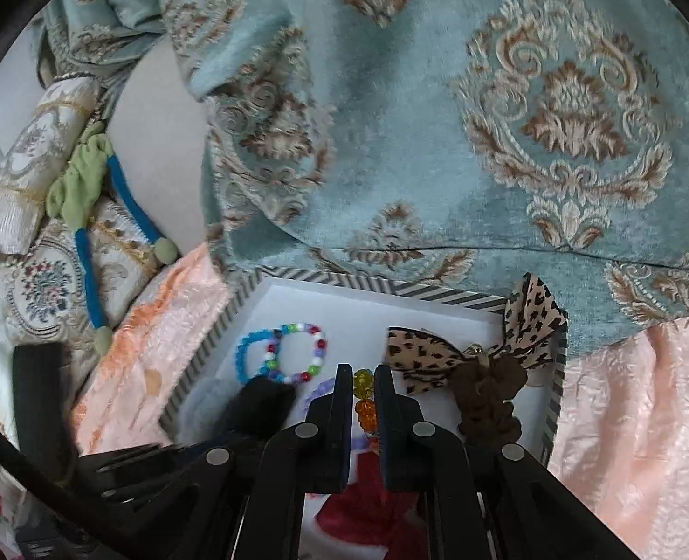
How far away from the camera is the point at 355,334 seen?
26.3 centimetres

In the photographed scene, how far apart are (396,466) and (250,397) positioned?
192mm

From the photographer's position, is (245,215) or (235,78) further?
(245,215)

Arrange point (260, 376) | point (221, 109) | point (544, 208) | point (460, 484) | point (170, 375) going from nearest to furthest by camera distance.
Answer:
point (460, 484), point (544, 208), point (260, 376), point (221, 109), point (170, 375)

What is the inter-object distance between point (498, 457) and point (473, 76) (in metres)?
0.26

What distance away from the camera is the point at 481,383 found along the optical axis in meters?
0.16

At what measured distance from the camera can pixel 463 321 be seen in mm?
226

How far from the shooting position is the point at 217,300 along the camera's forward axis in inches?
15.90

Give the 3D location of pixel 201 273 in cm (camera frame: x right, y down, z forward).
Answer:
(-25.1, -1.4, 46.0)

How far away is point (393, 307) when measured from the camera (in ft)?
0.86

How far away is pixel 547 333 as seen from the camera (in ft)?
0.53

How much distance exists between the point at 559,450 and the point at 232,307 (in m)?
0.35

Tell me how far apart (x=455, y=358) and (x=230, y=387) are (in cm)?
20.1

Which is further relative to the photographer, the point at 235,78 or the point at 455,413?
the point at 235,78

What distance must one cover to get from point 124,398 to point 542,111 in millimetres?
625

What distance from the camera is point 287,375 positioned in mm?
260

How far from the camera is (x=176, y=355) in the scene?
0.36 metres

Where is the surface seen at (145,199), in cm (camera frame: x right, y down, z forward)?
(-51.9, -21.8, 59.8)

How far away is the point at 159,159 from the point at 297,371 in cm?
54.0

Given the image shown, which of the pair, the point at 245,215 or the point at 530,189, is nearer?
the point at 530,189

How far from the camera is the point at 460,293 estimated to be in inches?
8.38

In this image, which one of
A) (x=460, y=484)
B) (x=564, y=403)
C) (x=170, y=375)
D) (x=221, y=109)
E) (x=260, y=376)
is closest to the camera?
(x=460, y=484)

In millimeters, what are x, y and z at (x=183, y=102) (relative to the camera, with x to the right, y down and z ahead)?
(-273, -305, 363)
